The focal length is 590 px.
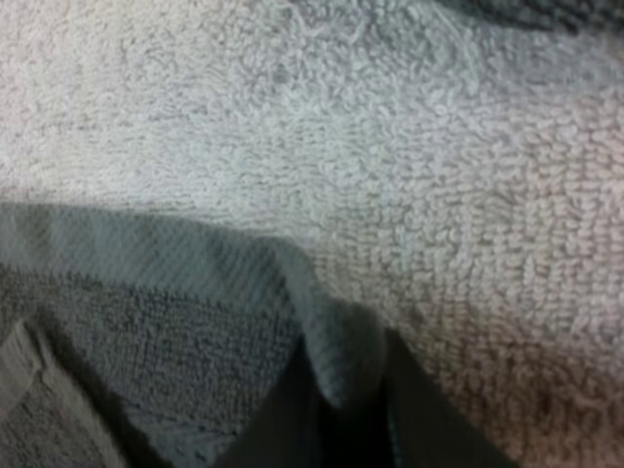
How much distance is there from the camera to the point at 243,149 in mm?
130

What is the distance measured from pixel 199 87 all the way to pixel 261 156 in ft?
0.07

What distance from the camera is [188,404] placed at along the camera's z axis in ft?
0.46

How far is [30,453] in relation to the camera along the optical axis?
0.559 feet

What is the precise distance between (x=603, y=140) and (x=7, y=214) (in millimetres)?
150

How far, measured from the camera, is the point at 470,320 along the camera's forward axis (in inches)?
4.31

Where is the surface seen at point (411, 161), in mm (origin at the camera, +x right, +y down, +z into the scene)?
(17, -15, 111)

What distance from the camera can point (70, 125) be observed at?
0.15 metres

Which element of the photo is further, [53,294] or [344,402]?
[53,294]

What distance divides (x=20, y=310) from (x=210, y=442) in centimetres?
7.0

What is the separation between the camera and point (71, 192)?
0.16 meters

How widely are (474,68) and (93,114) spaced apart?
96 millimetres

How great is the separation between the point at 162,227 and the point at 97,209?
2.3 cm

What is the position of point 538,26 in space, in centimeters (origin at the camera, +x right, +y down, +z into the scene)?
(3.5, -3.5, 9.7)

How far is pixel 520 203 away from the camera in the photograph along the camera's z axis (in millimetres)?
103

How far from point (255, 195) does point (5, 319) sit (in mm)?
92

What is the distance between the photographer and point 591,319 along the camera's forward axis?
0.10 meters

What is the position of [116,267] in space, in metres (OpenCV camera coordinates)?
(-0.051, 0.006, 0.149)

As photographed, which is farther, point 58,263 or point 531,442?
point 58,263

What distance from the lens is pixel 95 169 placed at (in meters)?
0.15
